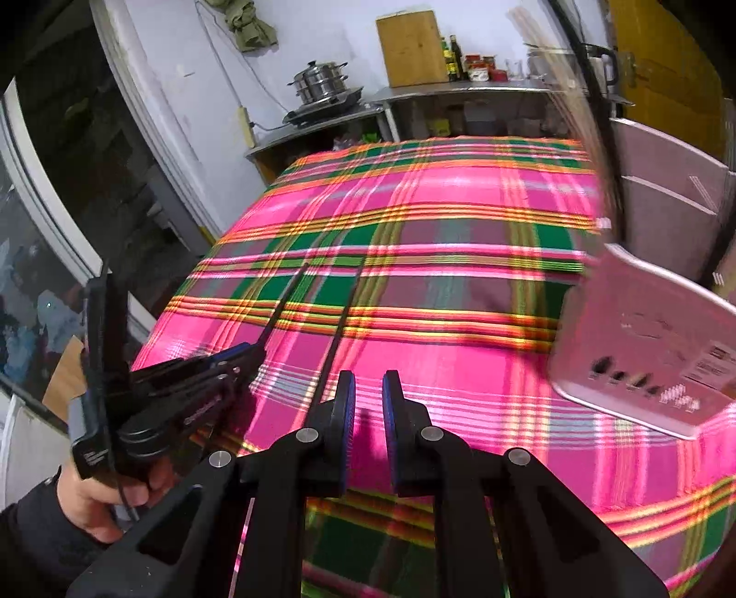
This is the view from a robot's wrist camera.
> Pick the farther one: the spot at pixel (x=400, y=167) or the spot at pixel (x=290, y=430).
spot at pixel (x=400, y=167)
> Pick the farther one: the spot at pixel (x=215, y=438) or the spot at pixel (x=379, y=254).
spot at pixel (x=379, y=254)
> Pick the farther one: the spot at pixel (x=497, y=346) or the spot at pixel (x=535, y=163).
spot at pixel (x=535, y=163)
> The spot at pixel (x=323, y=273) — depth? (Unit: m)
0.279
